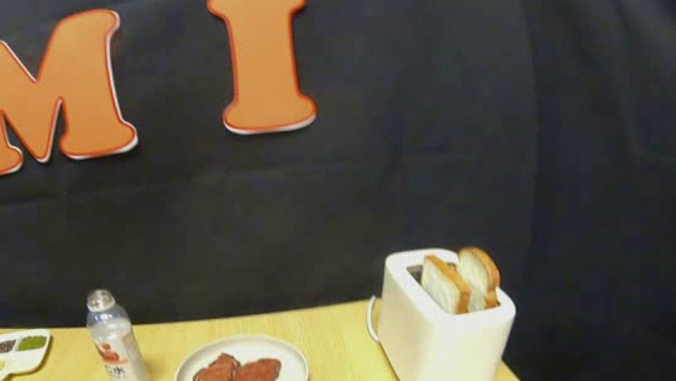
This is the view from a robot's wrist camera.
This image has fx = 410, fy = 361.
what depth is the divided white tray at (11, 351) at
About 50.5 cm.
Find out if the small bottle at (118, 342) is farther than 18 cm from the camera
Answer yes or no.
Yes.
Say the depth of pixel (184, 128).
About 62.8 cm.
